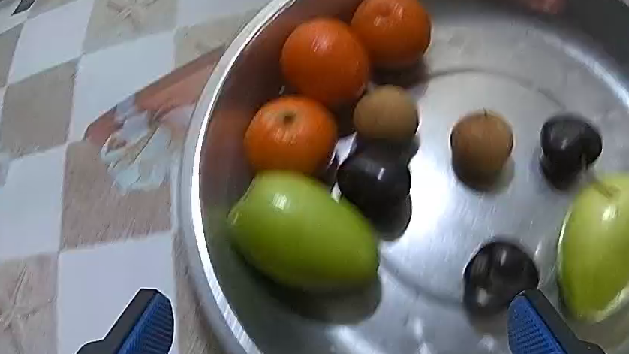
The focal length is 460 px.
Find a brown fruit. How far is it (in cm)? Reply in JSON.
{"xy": [386, 116], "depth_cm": 18.5}
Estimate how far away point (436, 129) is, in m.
0.20
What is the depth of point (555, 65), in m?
0.21
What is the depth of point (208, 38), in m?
0.24
